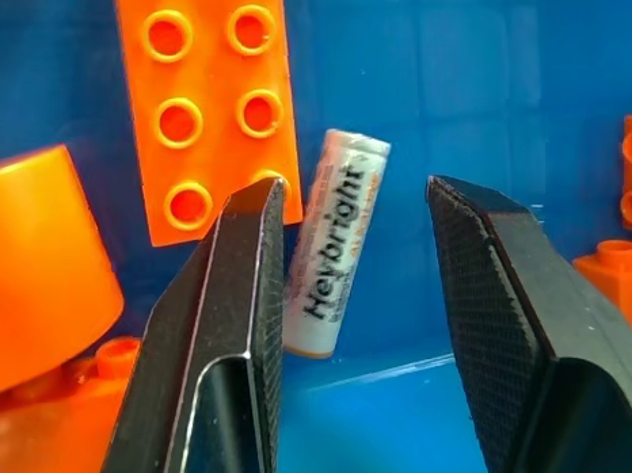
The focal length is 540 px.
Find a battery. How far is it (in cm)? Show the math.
Pixel: (349, 171)
Edge pixels: (299, 354), (359, 135)
Apparent size = sqrt((359 - 299)^2 + (354 - 135)^2) = 227 px
Actual size ≈ 5.0 cm
Distance from the camera = focal length * actual size / apparent size = 540 * 5.0 / 227 = 11.9 cm
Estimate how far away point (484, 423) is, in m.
0.070
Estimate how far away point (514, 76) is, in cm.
13.5
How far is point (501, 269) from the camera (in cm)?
6.8
